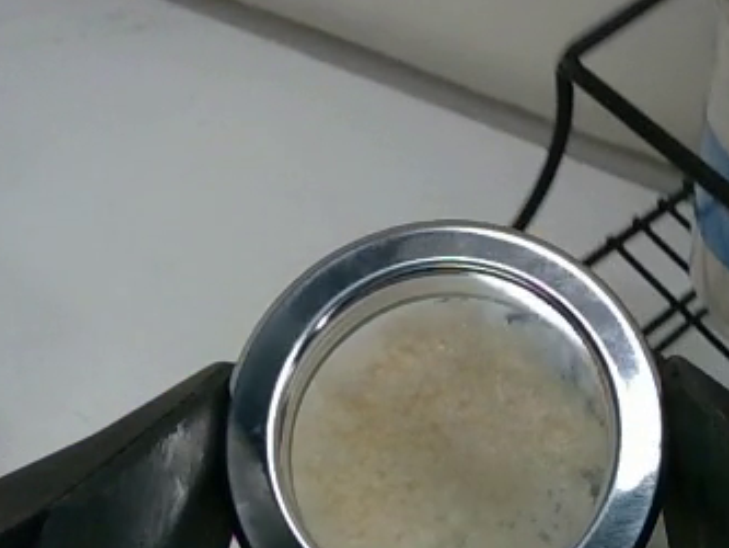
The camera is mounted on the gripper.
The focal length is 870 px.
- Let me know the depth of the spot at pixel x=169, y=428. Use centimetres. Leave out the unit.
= 11.6
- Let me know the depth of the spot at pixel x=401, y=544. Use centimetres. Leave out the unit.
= 11.9
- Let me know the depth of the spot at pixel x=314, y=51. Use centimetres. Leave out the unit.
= 60.0
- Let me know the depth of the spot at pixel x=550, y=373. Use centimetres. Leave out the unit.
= 12.8
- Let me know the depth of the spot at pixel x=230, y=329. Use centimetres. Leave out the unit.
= 50.0
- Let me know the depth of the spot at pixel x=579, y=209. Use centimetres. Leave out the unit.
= 47.4
